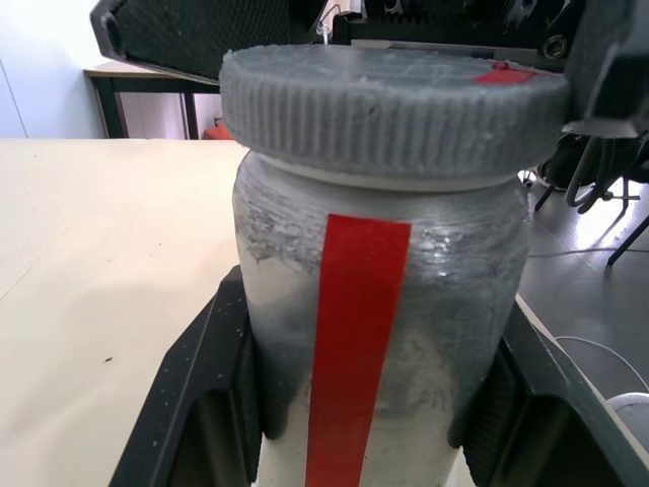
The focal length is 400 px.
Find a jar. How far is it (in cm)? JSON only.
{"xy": [381, 334], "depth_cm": 5.6}
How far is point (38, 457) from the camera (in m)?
0.16
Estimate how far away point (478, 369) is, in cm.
6.1
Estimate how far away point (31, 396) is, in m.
0.19
